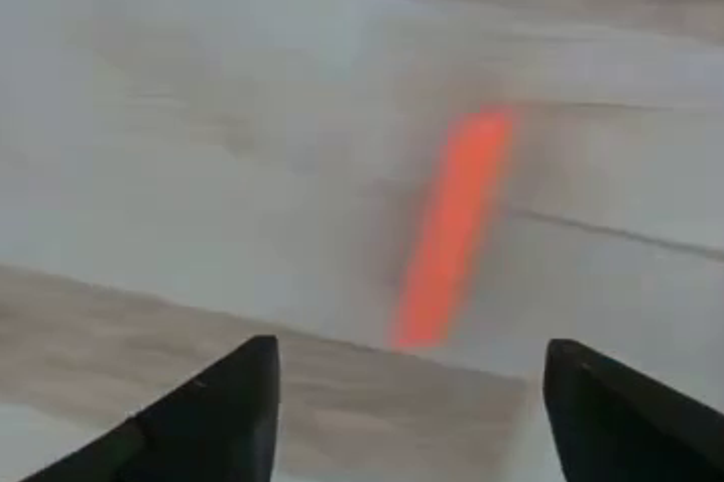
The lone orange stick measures 0.6in across.
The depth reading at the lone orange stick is 6.2in.
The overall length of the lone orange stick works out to 2.5in.
